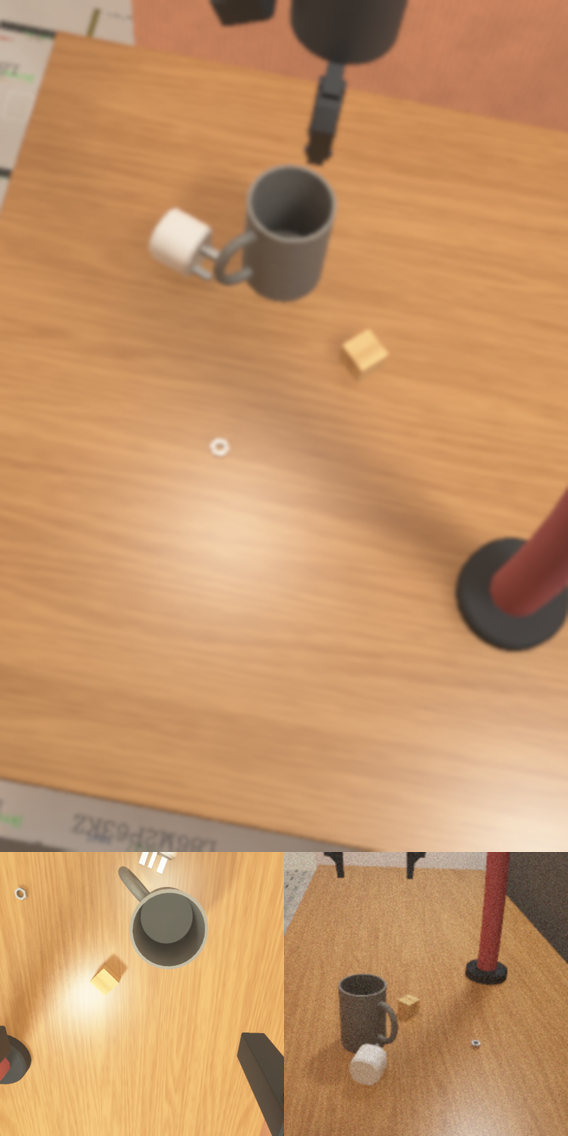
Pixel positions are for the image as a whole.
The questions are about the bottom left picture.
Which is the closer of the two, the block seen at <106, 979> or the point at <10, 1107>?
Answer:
The block seen at <106, 979>
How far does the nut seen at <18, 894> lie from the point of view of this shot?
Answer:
12.8in
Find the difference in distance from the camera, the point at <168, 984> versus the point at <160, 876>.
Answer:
2.2in
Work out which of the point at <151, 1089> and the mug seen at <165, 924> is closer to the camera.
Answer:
The mug seen at <165, 924>
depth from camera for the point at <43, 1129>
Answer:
19.8in
